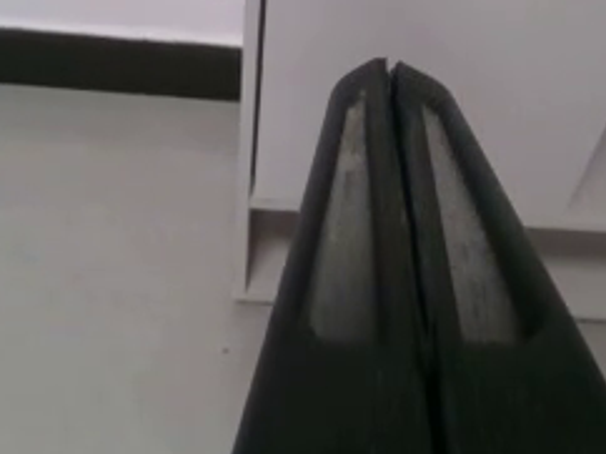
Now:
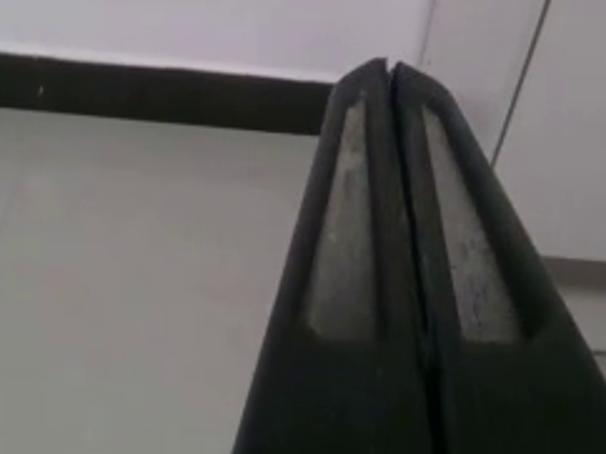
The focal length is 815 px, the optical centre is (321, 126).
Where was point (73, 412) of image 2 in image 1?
out of view
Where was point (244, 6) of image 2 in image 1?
out of view
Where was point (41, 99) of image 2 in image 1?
out of view
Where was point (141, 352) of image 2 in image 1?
out of view
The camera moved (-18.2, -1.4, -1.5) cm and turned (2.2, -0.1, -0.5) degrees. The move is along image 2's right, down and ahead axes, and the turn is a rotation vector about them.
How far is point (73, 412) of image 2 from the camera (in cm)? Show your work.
Same point in image 1: out of view, so can't triangulate
Depth by eye ~ 68.2 cm
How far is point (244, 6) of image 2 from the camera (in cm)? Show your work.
Same point in image 1: out of view, so can't triangulate
Depth by eye ~ 84.5 cm
